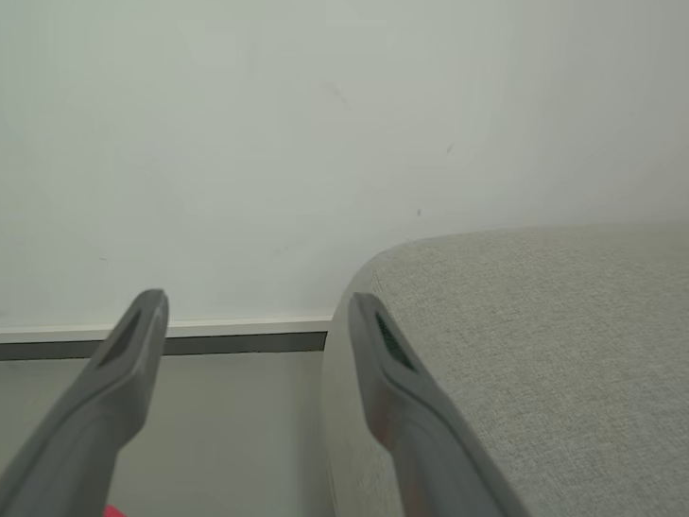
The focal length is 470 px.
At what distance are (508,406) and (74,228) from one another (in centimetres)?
62.9

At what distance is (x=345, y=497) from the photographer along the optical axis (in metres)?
0.39

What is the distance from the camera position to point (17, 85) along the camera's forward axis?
53.7 centimetres

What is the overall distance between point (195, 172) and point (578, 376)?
0.52m

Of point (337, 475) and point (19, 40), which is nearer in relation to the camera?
point (337, 475)

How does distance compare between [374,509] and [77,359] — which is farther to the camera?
[77,359]

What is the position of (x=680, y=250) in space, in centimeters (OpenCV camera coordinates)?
(25.3, -0.5, 39.3)

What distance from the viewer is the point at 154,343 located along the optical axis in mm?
90

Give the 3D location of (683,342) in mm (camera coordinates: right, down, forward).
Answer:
(198, 50, 303)

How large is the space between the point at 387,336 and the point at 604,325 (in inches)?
10.73

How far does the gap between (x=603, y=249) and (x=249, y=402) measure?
519 millimetres

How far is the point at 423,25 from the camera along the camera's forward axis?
59.3cm

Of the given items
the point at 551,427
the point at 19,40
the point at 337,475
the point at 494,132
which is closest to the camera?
the point at 551,427

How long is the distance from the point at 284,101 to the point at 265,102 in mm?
26

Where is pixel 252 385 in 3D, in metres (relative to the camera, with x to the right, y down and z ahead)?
(-0.151, 0.207, 0.739)

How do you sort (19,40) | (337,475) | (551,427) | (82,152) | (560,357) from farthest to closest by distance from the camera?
(82,152) > (19,40) > (337,475) > (560,357) > (551,427)

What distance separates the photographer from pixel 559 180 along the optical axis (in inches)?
28.64

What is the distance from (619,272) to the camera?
37.2 cm

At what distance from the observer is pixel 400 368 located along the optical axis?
8.7 cm

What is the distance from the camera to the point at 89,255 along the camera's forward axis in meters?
0.67

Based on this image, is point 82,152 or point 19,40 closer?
point 19,40

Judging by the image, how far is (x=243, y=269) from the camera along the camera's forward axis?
0.72 metres

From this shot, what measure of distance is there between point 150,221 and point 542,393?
56.3 cm
